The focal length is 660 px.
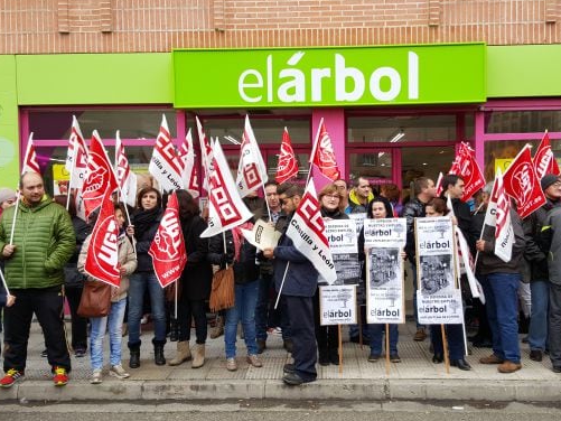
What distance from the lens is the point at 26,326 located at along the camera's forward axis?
677 centimetres

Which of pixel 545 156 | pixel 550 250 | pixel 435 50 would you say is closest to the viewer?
pixel 550 250

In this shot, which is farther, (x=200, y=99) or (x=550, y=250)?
(x=200, y=99)

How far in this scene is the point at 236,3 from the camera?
396 inches

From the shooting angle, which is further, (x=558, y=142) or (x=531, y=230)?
(x=558, y=142)

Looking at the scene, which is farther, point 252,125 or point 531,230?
point 252,125

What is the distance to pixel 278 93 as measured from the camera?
9.86 metres

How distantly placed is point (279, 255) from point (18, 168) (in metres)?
5.61

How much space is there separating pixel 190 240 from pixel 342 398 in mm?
2288

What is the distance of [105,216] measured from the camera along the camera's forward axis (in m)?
6.52

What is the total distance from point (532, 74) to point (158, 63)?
5.66 metres

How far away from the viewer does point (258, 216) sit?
792 cm

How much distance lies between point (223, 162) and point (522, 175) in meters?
3.33

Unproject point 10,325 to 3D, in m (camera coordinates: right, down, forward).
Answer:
(-2.70, 1.15, 6.71)

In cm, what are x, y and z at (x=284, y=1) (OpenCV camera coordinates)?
(7, -319, 1001)

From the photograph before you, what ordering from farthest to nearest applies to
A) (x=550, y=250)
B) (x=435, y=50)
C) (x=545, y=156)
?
(x=435, y=50) → (x=545, y=156) → (x=550, y=250)

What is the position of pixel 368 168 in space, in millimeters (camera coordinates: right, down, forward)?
(1447, -687, 10653)

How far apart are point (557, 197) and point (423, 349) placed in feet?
7.86

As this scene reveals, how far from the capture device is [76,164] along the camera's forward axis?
7.53m

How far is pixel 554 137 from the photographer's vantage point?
9876mm

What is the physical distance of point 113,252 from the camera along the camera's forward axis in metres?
6.50

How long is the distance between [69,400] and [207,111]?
5170 millimetres

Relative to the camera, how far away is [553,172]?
324 inches
